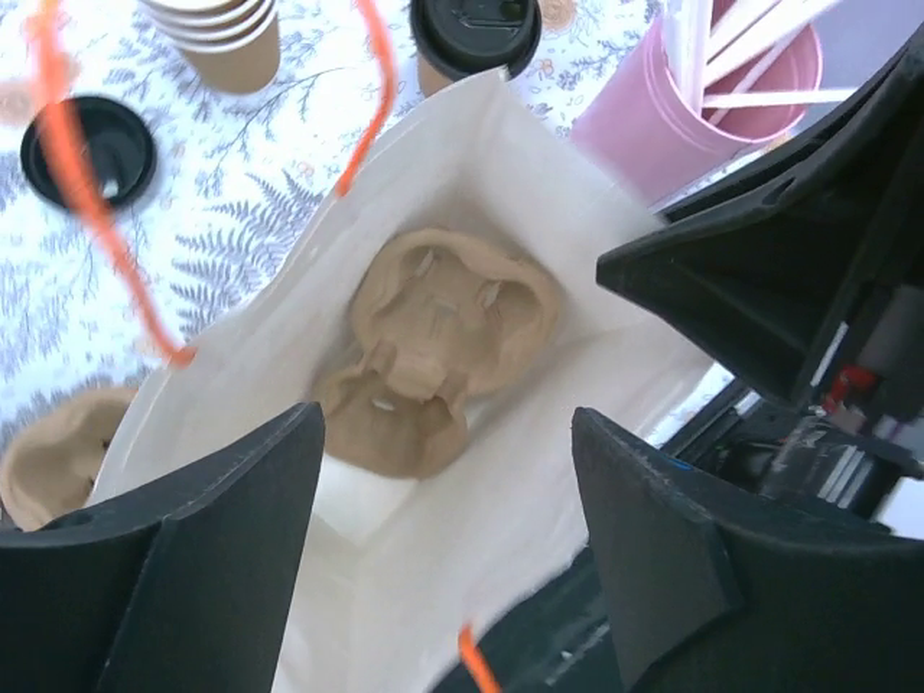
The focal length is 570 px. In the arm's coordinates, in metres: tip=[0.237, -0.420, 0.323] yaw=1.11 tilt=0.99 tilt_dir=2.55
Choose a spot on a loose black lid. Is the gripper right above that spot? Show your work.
Loose black lid: pixel (96, 152)
Going straight down, the gripper lands at: (379, 414)
Error right in the picture ≈ -0.213 m
Error up in the picture ≈ 0.192 m
Picture right, in the arm's axes = (cos(yaw), sin(yaw)) = (cos(1.11), sin(1.11)) = (0.445, 0.896)
Picture up, in the arm's axes = (-sin(yaw), cos(yaw)) = (-0.896, 0.445)
Move = error right × picture right + error up × picture up = -0.213 × (0.445, 0.896) + 0.192 × (-0.896, 0.445) = (-0.267, -0.105) m
Target = tip + move = (0.237, -0.420) + (-0.267, -0.105) = (-0.030, -0.525) m
Length of the move = √((-0.267)² + (-0.105)²) = 0.287 m
Lined up (within 0.02 m)? 0.287 ≥ 0.02, so no
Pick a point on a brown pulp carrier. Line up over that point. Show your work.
Brown pulp carrier: pixel (442, 352)
Going straight down, the gripper lands at: (379, 414)
Error right in the picture ≈ 0.032 m
Error up in the picture ≈ 0.038 m
Picture right, in the arm's axes = (cos(yaw), sin(yaw)) = (cos(1.11), sin(1.11)) = (0.445, 0.896)
Picture up, in the arm's axes = (-sin(yaw), cos(yaw)) = (-0.896, 0.445)
Move = error right × picture right + error up × picture up = 0.032 × (0.445, 0.896) + 0.038 × (-0.896, 0.445) = (-0.020, 0.046) m
Target = tip + move = (0.237, -0.420) + (-0.020, 0.046) = (0.217, -0.374) m
Length of the move = √((-0.020)² + 0.046²) = 0.050 m
Lined up before moving (within 0.02 m)? 0.050 ≥ 0.02, so no
